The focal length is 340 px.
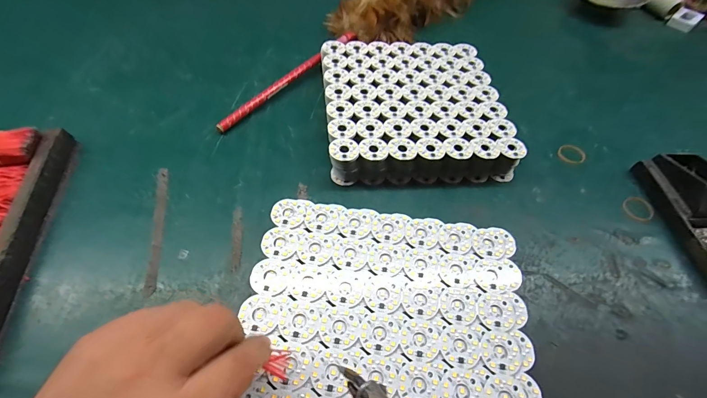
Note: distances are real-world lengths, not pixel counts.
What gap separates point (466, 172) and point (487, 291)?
0.152 m

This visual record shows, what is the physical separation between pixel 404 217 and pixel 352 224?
5.0cm

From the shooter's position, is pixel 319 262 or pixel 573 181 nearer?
pixel 319 262

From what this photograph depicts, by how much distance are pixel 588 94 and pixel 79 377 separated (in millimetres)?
627

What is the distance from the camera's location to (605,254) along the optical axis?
34.9 cm

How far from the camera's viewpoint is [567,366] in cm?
28.7

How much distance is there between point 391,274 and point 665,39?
0.757 metres

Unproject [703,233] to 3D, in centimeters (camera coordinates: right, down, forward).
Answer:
(38.0, 3.7, 36.7)

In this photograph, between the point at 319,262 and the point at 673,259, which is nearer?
the point at 319,262

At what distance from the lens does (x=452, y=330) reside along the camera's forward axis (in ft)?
0.860

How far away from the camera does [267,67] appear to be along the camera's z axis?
480 millimetres

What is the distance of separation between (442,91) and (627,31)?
50.4cm

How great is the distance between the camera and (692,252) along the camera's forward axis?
34.9 cm

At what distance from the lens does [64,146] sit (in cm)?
35.8

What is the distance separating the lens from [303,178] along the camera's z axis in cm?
37.2

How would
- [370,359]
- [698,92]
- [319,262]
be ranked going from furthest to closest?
[698,92] > [319,262] > [370,359]

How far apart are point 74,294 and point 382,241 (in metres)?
0.266

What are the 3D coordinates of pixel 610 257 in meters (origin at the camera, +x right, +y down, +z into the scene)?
(0.264, 0.061, 0.347)

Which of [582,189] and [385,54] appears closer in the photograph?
[582,189]

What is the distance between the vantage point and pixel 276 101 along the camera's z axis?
439mm

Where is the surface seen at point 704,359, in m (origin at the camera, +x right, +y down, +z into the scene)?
(0.305, 0.140, 0.294)

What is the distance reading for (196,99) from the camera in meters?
0.433

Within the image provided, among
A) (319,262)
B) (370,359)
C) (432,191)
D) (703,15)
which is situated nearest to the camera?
(370,359)
